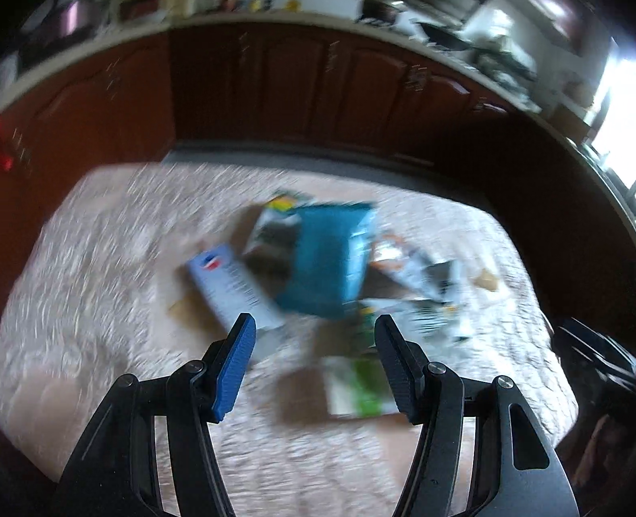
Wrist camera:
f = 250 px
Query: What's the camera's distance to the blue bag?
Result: 21 centimetres
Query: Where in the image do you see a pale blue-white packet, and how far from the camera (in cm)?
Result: column 233, row 291, 22 centimetres
